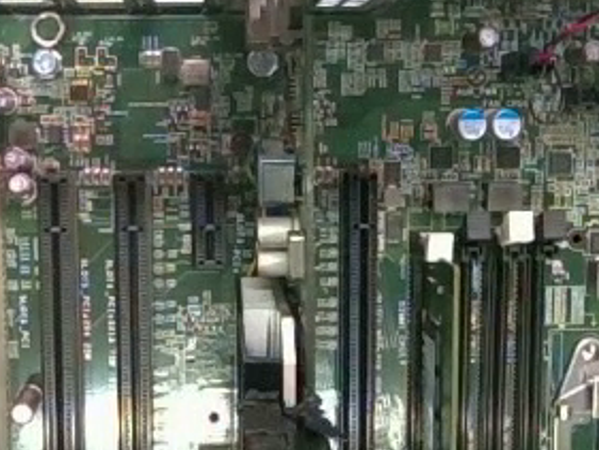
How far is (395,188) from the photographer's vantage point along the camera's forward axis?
0.760 feet

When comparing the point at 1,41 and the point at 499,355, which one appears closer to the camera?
the point at 1,41

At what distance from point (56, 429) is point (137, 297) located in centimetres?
4.3

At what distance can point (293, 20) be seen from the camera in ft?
0.72

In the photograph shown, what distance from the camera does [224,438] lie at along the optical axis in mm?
239

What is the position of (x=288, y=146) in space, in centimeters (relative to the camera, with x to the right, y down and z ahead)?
(-0.3, -2.2, 22.8)

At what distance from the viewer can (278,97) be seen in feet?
0.74

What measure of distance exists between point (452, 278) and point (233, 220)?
2.36 inches

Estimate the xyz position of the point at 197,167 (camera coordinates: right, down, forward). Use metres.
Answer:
(-0.028, -0.016, 0.227)

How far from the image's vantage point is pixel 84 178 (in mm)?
224

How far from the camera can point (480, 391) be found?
24.2 cm

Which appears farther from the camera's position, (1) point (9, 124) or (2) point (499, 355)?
(2) point (499, 355)

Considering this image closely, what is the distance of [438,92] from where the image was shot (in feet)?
0.76

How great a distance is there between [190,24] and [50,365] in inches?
3.94

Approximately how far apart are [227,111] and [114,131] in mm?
31

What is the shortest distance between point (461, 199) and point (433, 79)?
0.03 m

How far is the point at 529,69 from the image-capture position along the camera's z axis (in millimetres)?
216

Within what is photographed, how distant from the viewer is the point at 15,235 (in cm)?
22.2

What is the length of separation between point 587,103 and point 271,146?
0.278 ft

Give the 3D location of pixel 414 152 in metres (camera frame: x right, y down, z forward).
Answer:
(0.031, -0.020, 0.232)
